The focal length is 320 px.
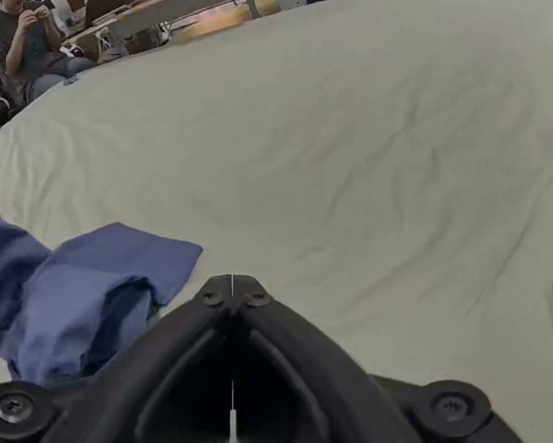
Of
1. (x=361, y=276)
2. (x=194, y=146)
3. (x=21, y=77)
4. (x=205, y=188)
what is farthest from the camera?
(x=21, y=77)

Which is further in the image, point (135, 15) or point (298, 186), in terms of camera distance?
point (135, 15)

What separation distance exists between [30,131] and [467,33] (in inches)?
43.22

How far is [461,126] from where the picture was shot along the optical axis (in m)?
0.296

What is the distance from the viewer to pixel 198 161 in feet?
1.260

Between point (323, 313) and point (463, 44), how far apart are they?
1.520 ft

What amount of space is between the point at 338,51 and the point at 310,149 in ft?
0.901

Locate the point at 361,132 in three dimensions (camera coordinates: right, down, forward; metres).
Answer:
(0.097, -0.095, 0.337)

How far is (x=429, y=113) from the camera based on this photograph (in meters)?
0.323

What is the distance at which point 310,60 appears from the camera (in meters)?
0.499

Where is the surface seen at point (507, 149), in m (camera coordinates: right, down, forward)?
(0.231, -0.053, 0.257)

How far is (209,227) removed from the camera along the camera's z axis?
1.005 feet

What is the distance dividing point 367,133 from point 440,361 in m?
0.243

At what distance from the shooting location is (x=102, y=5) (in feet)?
3.284

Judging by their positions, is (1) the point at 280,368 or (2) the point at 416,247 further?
(2) the point at 416,247

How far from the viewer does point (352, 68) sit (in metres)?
0.441

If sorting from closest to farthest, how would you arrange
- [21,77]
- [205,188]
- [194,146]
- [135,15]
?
[205,188], [194,146], [135,15], [21,77]

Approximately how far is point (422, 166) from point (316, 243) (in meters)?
0.126

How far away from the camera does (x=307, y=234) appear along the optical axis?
0.272m

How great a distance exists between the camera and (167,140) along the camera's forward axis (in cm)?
44.0

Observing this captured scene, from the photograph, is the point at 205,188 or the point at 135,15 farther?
the point at 135,15

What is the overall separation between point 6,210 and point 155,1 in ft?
3.242

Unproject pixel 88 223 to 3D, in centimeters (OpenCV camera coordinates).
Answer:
(-23.6, 1.3, 35.6)
